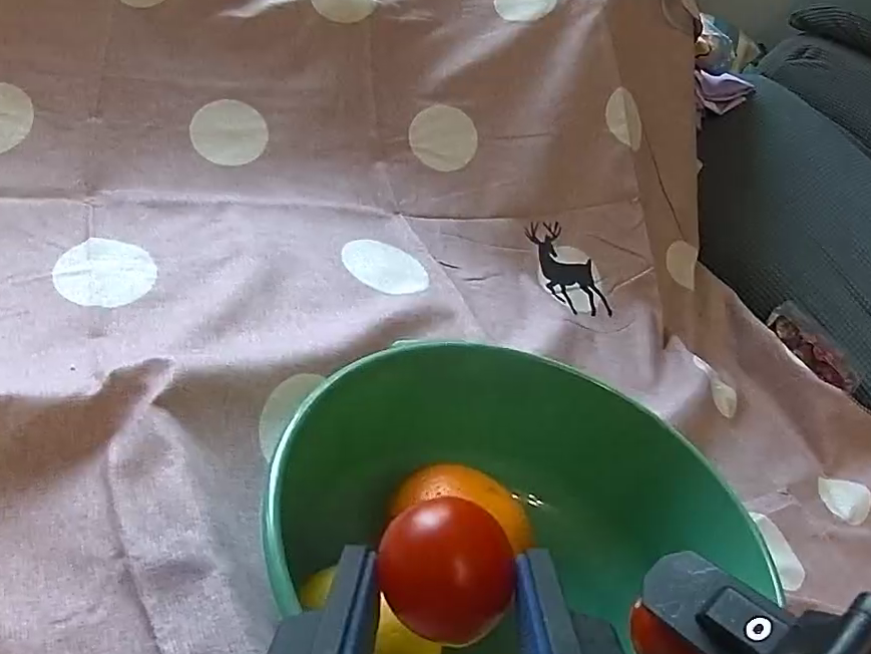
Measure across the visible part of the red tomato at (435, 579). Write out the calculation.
Physical size ≈ 2.6 cm
Edges: (399, 616), (496, 519)
Size in pixels = sqrt((496 - 399)^2 + (616 - 519)^2) = 137 px
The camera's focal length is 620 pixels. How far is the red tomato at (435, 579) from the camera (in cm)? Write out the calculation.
Depth = focal length * physical size / size in pixels = 620 * 2.6 / 137 = 11.8 cm
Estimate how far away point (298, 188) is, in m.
0.45
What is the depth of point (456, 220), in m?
0.52
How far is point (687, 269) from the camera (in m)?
0.62
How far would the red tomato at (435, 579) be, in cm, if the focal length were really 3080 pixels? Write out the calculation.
Depth = focal length * physical size / size in pixels = 3080 * 2.6 / 137 = 58.5 cm
